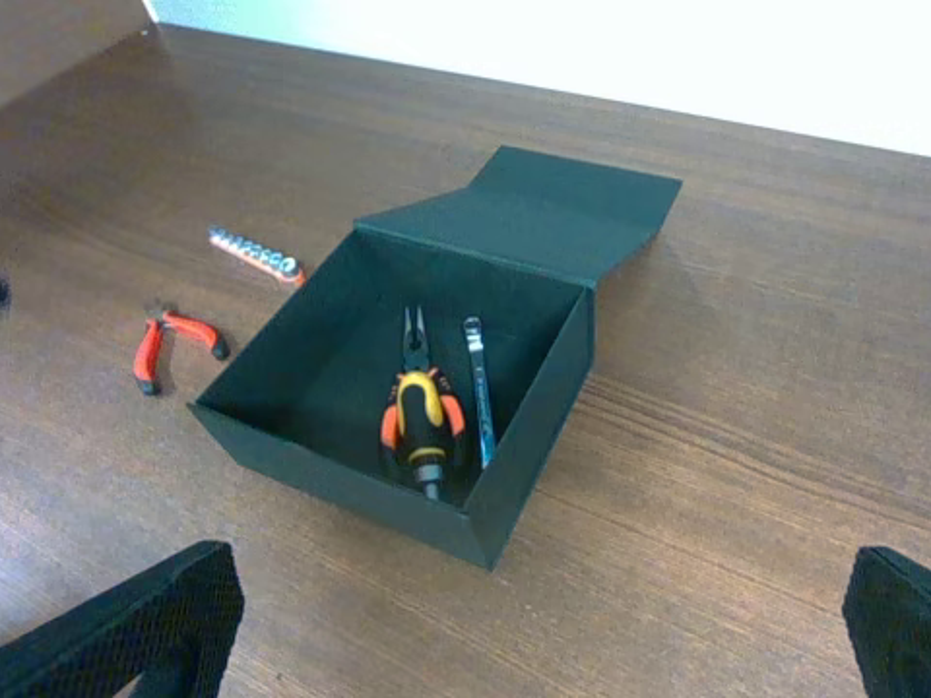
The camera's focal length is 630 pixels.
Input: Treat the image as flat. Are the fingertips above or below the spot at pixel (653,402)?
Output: below
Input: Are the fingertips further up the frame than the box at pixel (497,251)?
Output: no
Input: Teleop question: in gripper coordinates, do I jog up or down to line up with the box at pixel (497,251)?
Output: down
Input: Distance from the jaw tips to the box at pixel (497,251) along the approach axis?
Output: 0.376 m
